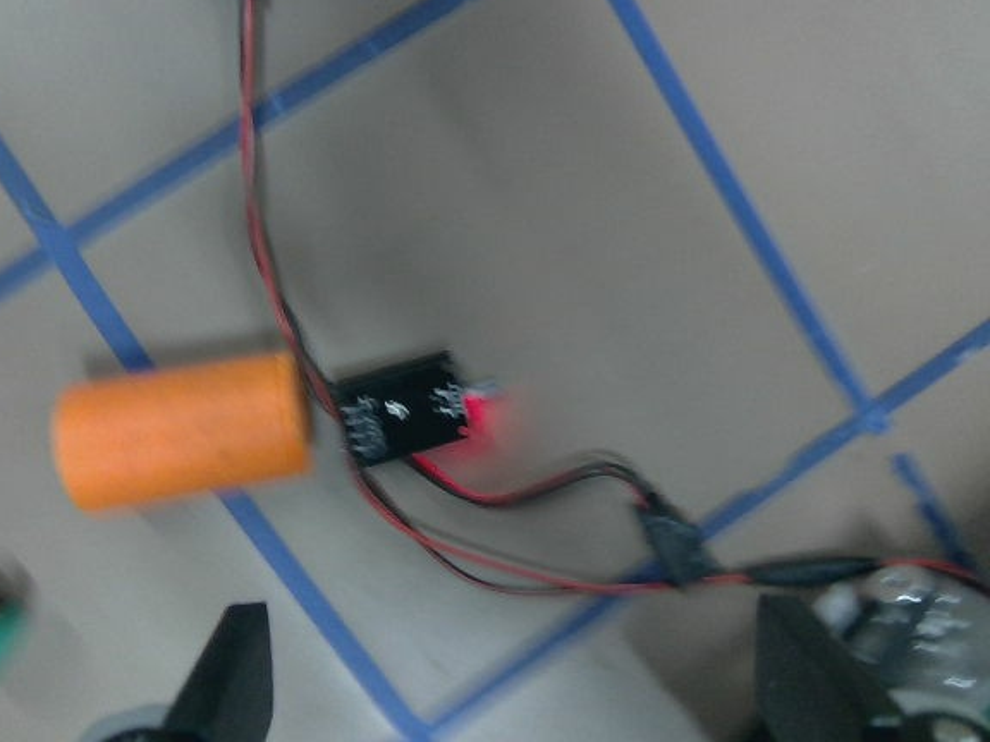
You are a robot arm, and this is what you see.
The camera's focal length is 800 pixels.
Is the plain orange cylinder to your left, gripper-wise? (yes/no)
Yes.
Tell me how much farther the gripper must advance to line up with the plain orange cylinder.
11.0cm.
